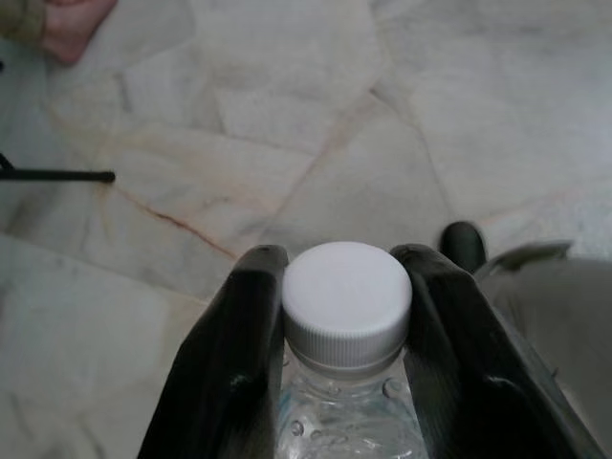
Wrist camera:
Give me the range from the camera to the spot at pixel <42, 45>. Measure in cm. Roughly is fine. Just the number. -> 84
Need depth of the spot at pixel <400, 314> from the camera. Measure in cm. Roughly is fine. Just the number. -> 8
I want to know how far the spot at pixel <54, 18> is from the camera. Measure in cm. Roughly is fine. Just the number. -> 82
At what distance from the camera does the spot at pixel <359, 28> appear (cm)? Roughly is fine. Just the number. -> 72
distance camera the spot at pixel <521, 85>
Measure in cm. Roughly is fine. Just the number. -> 63
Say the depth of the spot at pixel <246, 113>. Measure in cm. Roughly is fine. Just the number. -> 76
